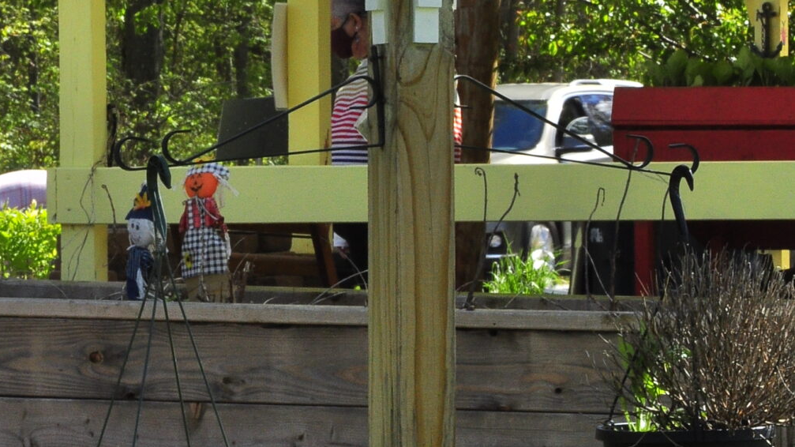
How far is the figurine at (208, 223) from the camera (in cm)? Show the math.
Endpoints: (202, 165), (206, 301)
True span ≈ 31.6 cm
Span in the image = √((206 - 202)² + (301 - 165)²) = 136 px
Focal length ≈ 6270 px
Depth = focal length · true span / span in the image = 6270 · 31.6 / 136 = 1456.9 cm
